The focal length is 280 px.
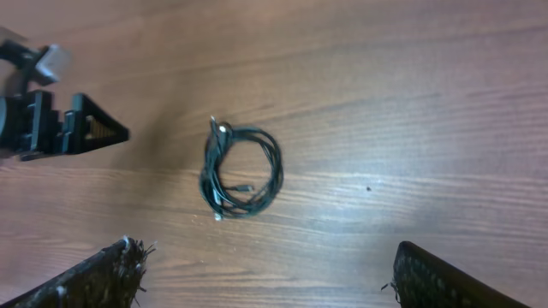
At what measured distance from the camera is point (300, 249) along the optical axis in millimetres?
434

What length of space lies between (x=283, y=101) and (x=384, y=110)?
0.543ft

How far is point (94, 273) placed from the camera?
0.228ft

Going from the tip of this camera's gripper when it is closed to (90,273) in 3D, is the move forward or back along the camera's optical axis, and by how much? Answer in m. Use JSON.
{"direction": "back", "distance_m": 0.026}

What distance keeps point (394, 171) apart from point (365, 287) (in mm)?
172

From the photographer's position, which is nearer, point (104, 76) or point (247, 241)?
point (247, 241)

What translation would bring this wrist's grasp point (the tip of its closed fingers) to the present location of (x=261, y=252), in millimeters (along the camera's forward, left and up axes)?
(359, 16, -129)

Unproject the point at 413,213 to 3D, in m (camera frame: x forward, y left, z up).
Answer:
(0.388, -0.199, -0.085)

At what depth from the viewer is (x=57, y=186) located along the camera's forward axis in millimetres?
656

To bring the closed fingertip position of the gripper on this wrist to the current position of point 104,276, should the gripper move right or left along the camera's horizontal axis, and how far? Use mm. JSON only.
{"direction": "left", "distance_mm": 43}

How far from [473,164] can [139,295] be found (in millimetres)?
604

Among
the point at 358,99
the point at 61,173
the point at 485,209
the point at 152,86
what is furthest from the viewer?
the point at 61,173

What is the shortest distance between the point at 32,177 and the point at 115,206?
299 mm

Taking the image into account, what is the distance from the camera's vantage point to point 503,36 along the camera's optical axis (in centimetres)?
38.6

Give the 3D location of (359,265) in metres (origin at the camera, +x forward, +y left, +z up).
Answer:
(0.400, -0.127, -0.164)

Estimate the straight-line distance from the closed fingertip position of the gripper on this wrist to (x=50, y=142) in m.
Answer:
0.300

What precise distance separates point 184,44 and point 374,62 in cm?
39.3

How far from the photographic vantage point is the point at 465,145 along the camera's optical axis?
1.246 ft

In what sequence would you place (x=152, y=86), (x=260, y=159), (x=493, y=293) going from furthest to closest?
(x=152, y=86)
(x=260, y=159)
(x=493, y=293)

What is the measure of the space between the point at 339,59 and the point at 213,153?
27.1 cm

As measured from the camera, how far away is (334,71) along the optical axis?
46.4 cm

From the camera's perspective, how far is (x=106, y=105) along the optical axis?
0.646 m

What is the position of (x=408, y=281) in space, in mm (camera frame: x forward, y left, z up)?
(85, -43, -40)

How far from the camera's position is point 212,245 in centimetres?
48.7

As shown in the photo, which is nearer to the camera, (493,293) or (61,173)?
(493,293)

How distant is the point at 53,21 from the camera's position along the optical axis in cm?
72.9

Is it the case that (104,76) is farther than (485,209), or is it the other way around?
(104,76)
